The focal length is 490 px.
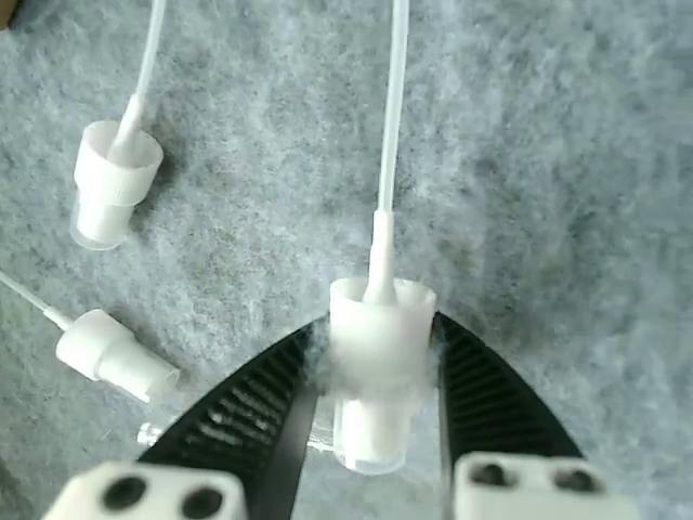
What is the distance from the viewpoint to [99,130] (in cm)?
15.1

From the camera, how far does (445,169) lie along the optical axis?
126 millimetres

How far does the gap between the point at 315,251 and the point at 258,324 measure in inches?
1.49

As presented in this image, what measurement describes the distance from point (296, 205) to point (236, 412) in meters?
0.070

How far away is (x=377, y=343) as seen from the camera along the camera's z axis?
0.106 m

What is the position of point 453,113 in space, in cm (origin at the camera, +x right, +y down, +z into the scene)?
(2.6, -3.6, 12.1)

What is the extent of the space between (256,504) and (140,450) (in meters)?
0.179

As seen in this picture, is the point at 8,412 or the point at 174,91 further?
the point at 8,412

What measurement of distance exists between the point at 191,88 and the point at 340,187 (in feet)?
0.186

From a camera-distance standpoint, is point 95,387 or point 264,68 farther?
point 95,387

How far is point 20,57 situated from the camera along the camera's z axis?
0.176 metres

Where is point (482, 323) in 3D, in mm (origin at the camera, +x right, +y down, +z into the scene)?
(38, 18, 136)

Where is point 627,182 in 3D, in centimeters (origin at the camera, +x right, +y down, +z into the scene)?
(6.4, -1.7, 11.1)

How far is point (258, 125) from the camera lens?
0.474 ft

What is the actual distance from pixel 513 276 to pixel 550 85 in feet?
0.155

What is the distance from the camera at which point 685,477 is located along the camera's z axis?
127 millimetres

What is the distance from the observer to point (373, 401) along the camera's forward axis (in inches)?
4.32

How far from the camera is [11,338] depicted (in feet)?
0.785

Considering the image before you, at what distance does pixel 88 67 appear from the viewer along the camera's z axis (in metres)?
0.164

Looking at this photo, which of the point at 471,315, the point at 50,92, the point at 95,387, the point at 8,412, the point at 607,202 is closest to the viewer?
the point at 607,202

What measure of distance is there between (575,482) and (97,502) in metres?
0.069

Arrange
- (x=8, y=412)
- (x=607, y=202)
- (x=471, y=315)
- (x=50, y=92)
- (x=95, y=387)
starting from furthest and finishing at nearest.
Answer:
(x=8, y=412) → (x=95, y=387) → (x=50, y=92) → (x=471, y=315) → (x=607, y=202)
